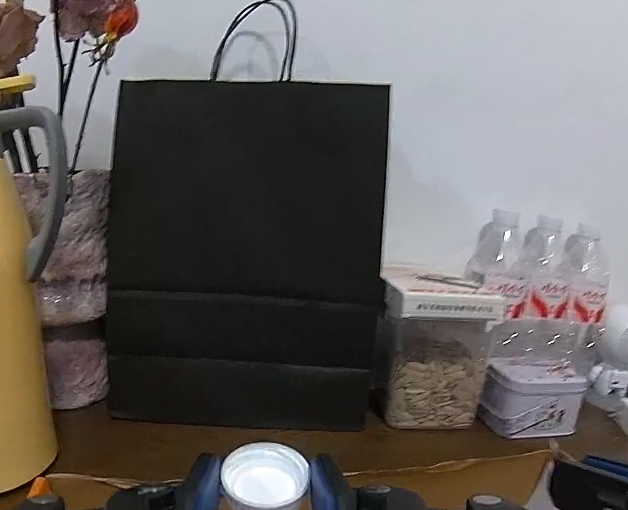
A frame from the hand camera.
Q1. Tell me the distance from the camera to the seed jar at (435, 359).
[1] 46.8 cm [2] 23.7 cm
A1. [1] 46.8 cm

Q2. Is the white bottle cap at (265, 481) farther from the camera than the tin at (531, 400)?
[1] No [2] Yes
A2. [1] No

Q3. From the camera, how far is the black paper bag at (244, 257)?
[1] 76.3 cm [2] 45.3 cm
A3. [2] 45.3 cm

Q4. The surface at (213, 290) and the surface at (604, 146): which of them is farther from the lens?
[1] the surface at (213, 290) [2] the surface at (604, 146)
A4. [2] the surface at (604, 146)

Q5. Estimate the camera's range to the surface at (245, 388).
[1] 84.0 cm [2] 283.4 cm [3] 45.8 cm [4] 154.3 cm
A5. [3] 45.8 cm

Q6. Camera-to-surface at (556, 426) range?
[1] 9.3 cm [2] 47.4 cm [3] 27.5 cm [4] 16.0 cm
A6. [2] 47.4 cm

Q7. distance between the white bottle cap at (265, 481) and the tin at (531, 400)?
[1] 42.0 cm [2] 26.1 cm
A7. [1] 42.0 cm

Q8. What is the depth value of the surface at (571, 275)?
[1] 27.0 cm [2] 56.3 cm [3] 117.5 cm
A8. [2] 56.3 cm

